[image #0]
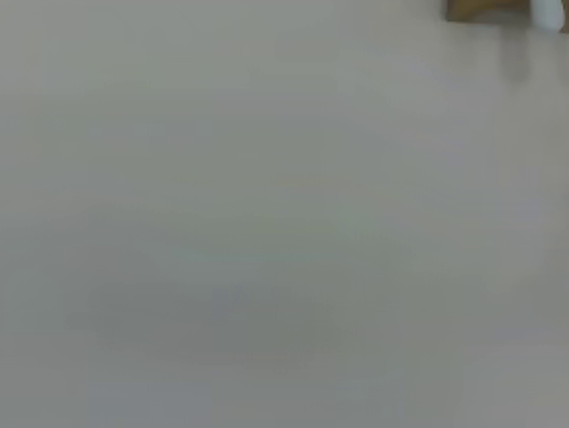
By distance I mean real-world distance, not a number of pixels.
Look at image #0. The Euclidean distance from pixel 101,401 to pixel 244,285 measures 8.1 centimetres.
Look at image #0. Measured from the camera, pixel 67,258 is 53.0 centimetres away.
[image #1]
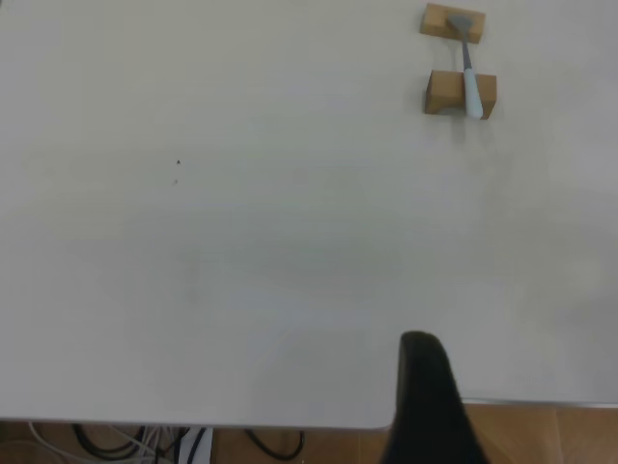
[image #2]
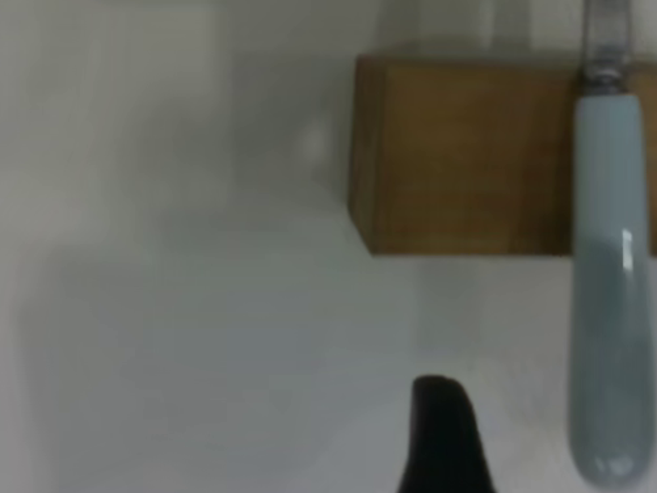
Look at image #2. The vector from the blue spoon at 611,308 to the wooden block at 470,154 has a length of 3.3 centimetres.
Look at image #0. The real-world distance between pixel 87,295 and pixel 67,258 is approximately 2.0 centimetres.
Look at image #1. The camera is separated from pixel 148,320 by 50.0 centimetres.
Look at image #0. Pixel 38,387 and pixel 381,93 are 21.2 centimetres apart.
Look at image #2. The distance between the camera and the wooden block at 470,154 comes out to 13.3 centimetres.
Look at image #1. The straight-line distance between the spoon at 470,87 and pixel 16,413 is 47.4 centimetres.
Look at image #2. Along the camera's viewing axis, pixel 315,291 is 17.9 centimetres out.
